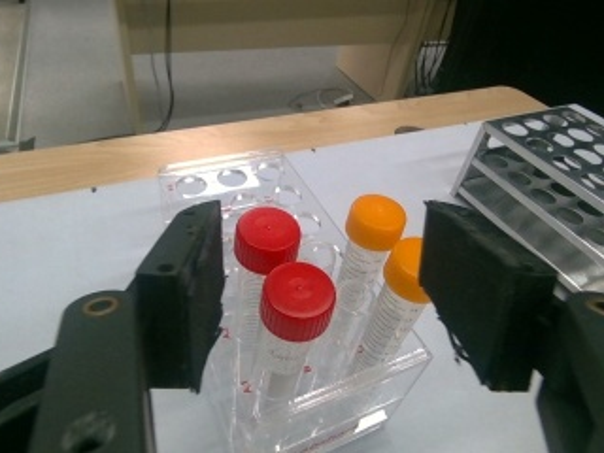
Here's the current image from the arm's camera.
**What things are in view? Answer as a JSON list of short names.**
["tubes with red caps", "tubes with orange caps", "clear plastic tube rack", "metal rack", "table", "black gripper fingers", "cables"]

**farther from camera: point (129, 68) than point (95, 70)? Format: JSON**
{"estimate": false}

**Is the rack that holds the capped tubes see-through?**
Yes, the rack holding the capped tubes is clear.

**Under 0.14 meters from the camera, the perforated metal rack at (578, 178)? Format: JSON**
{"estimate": false}

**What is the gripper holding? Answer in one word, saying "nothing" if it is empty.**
Nothing

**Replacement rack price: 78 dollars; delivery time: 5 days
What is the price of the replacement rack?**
78 dollars

